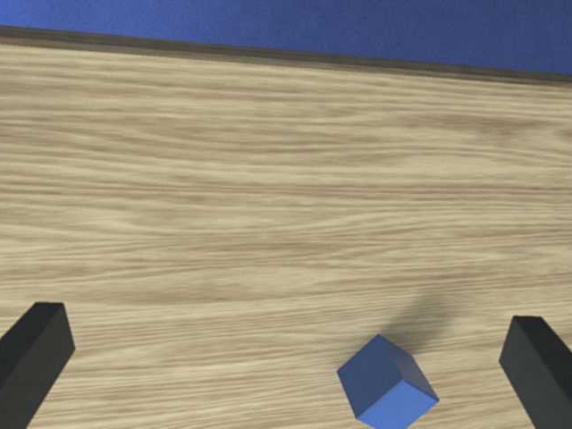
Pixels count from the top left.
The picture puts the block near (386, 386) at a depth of 21.2 centimeters.
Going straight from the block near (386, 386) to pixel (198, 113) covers 15.3 centimeters.
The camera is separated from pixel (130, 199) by 16.8 centimeters.
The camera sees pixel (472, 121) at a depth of 18.5 centimeters.
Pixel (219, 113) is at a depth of 15.9 centimeters.
